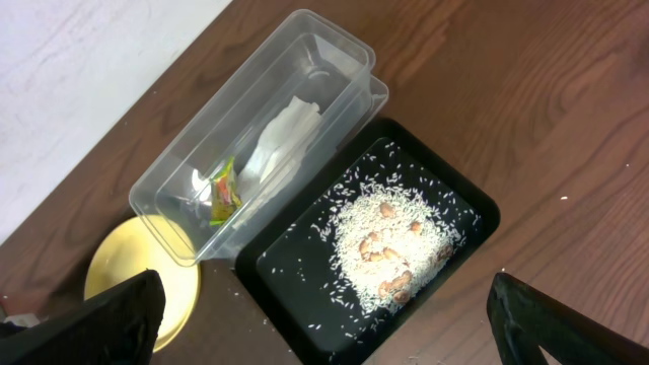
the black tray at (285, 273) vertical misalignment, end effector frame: Down 212 millimeters
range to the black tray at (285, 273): 422 millimeters
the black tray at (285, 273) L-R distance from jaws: Left 48 millimeters
